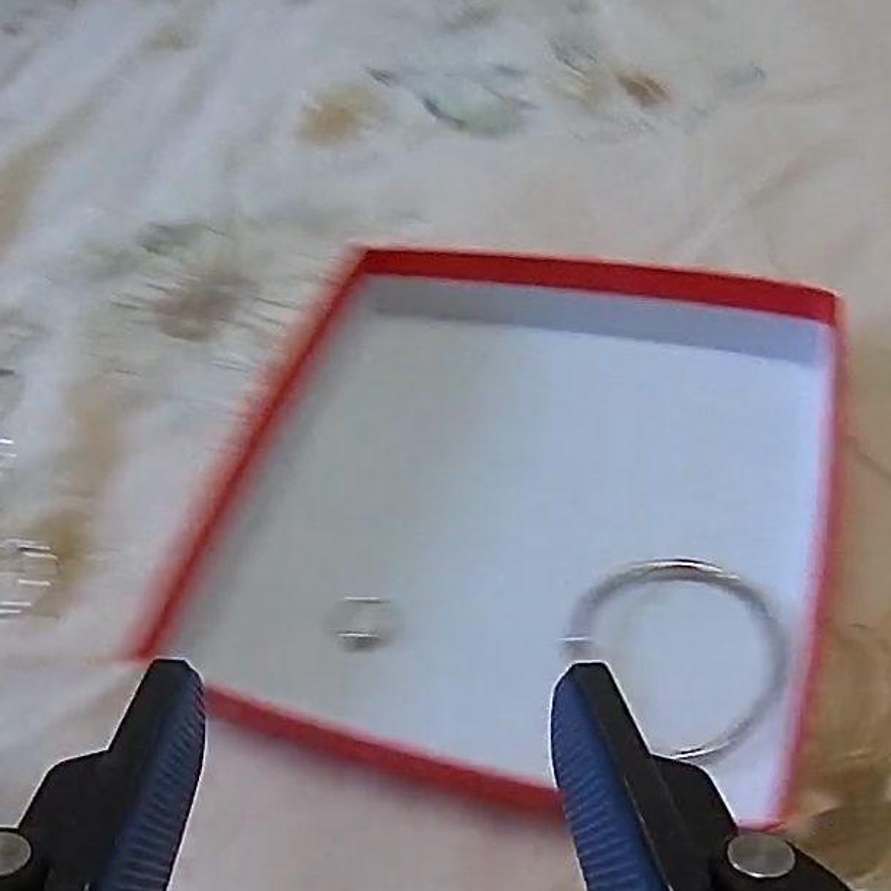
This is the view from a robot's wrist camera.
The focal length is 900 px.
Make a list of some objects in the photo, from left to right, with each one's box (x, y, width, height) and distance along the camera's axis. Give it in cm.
1. white box with red rim: [137, 249, 707, 577]; 32.2 cm
2. silver ring: [330, 597, 71, 56]; 31.1 cm
3. silver ring: [564, 560, 225, 202]; 28.6 cm

